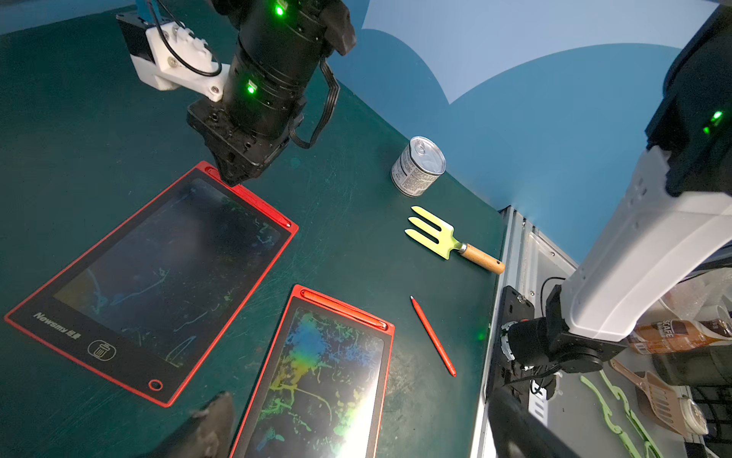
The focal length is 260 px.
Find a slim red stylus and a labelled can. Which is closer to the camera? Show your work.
Slim red stylus: at (418, 309), depth ≈ 36.5 cm
Labelled can: at (418, 167), depth ≈ 40.5 cm
Comparison: 36.5 < 40.5
Answer: slim red stylus
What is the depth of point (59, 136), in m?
0.268
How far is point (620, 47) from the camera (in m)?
0.369
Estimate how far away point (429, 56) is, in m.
0.454
